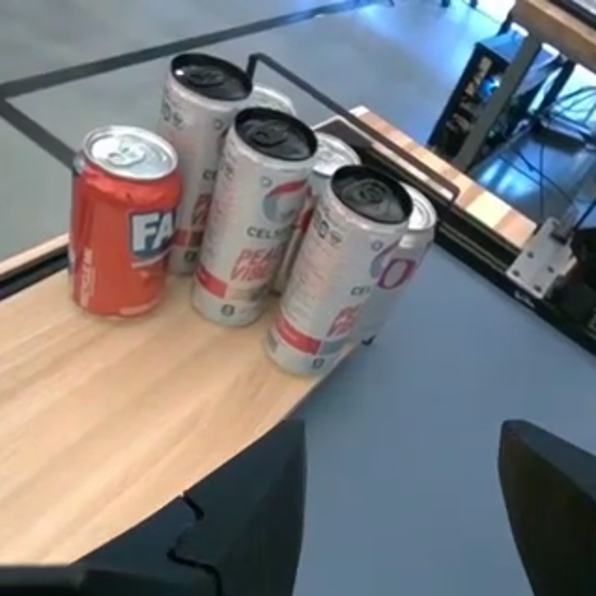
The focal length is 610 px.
Prompt: How wide is the slim can near (264, 169) from the gripper's point of view?
Response: Roughly 2.2 inches.

Prompt: Figure out the length of the slim can near (264, 169).
Response: It measures roughly 6.5 inches.

